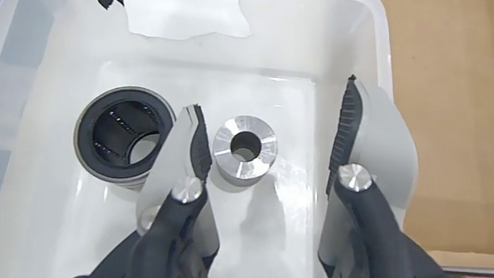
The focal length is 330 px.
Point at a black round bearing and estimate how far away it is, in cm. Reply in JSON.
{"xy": [115, 140], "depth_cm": 20.1}
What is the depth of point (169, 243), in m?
0.07
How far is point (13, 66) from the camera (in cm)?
16.3
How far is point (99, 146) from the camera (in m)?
0.18
